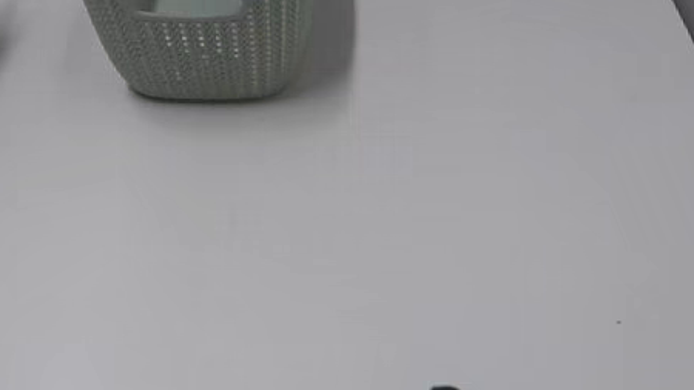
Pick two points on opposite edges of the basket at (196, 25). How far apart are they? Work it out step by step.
True span ≈ 13.5 cm
Edge pixels: (93, 24), (309, 24)
Apparent span = 309 − 93 = 216 px
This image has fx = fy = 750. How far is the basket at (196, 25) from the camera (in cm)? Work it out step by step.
Distance from the camera = focal length × true span / apparent span = 750 × 13.5 / 216 = 46.9 cm
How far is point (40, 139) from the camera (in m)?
0.495
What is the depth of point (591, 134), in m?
0.477
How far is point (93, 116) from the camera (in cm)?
50.9
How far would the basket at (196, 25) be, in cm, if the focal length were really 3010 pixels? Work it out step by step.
Distance from the camera = focal length × true span / apparent span = 3010 × 13.5 / 216 = 188.1 cm
